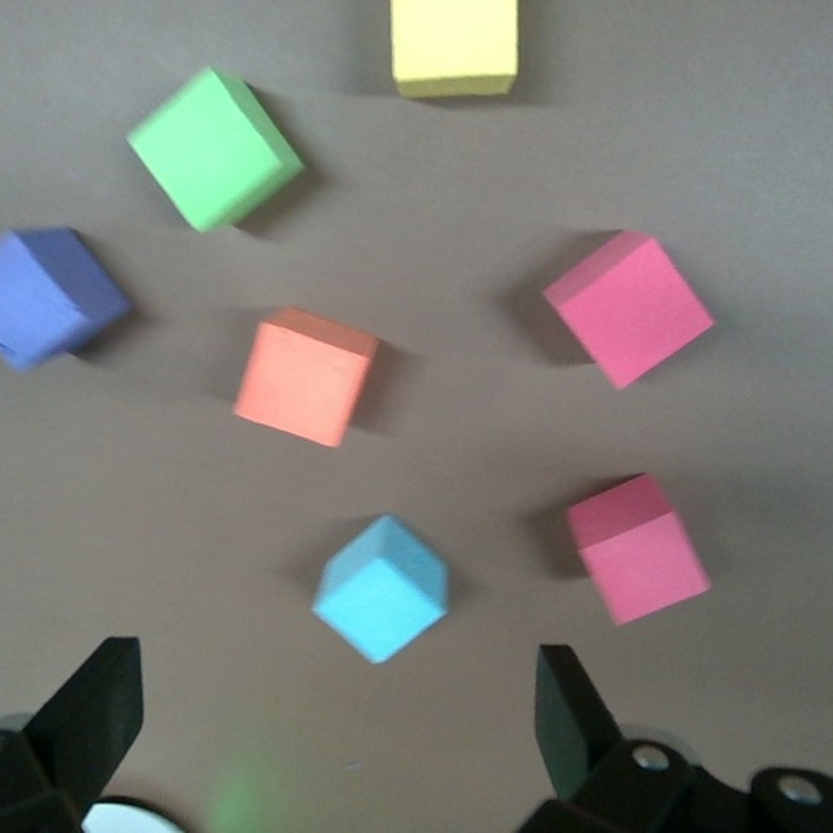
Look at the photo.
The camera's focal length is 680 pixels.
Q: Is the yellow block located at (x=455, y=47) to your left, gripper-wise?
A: nope
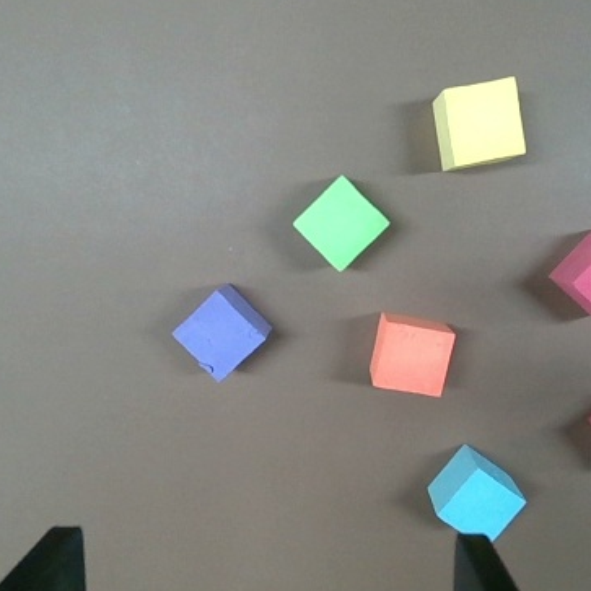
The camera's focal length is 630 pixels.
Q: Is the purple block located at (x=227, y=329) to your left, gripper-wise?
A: yep
